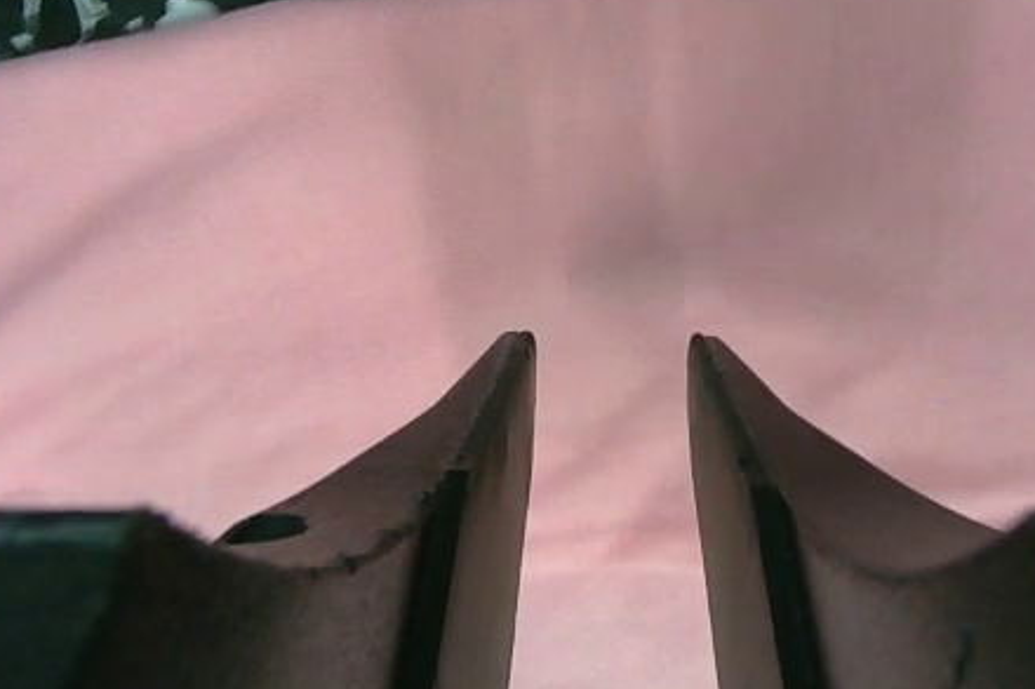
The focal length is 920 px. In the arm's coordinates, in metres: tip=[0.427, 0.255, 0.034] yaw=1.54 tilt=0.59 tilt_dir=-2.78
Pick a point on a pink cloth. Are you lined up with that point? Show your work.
Pink cloth: pixel (989, 139)
Where the gripper would land: (635, 311)
Offset right in the picture ≈ 0.056 m
Offset up in the picture ≈ 0.034 m
Picture right, in the arm's axes = (cos(yaw), sin(yaw)) = (cos(1.54), sin(1.54)) = (0.031, 1.000)
Picture up, in the arm's axes = (-sin(yaw), cos(yaw)) = (-1.000, 0.031)
Move = offset right × picture right + offset up × picture up = 0.056 × (0.031, 1.000) + 0.034 × (-1.000, 0.031) = (-0.032, 0.057) m
Target = tip + move = (0.427, 0.255) + (-0.032, 0.057) = (0.395, 0.312) m
Length of the move = √((-0.032)² + 0.057²) = 0.065 m
Lined up (within 0.02 m)? 0.065 ≥ 0.02, so no
